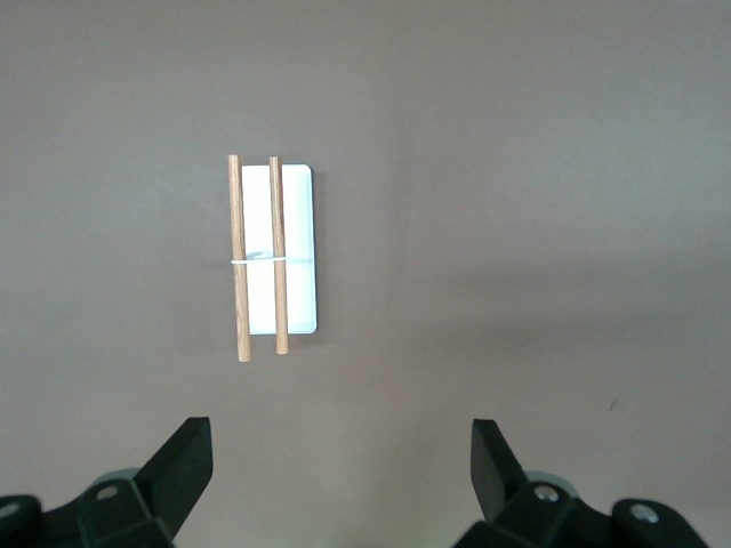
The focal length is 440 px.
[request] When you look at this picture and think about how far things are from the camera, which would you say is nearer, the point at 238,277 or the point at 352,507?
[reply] point at 238,277
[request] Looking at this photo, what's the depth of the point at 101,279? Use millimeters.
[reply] 645
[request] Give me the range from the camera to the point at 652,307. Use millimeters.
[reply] 650
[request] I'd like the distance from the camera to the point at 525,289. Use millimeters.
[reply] 647
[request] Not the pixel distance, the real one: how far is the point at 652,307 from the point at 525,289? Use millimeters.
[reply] 192
